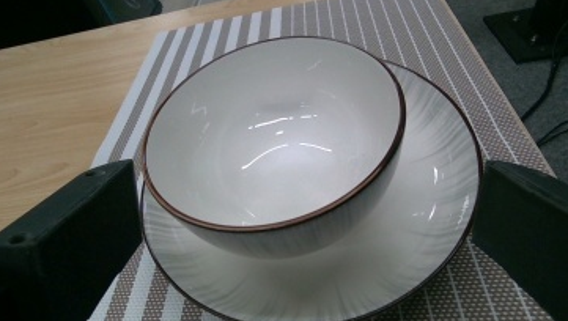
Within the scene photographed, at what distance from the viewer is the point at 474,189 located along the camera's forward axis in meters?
0.153

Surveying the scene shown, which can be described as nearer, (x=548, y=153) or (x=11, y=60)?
(x=11, y=60)

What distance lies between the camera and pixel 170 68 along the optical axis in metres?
0.339

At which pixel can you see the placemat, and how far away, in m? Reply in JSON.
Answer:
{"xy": [449, 55], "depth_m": 0.262}

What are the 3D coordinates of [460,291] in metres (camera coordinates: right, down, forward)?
(0.080, 0.060, 0.159)

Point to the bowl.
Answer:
(276, 132)

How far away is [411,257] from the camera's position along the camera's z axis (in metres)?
0.158

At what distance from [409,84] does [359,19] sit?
0.140m

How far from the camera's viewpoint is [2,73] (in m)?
0.427

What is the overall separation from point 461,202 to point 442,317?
0.052 meters

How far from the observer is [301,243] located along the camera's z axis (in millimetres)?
125

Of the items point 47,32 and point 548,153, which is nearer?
point 548,153

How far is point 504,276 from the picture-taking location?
0.159 m

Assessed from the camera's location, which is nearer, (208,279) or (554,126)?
(208,279)

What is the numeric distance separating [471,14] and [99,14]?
1.527 meters

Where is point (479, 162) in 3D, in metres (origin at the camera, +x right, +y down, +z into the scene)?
(0.091, 0.001, 0.160)

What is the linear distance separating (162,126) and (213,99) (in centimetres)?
3.2

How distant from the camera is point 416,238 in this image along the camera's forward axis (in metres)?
0.166

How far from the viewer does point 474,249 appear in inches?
6.66
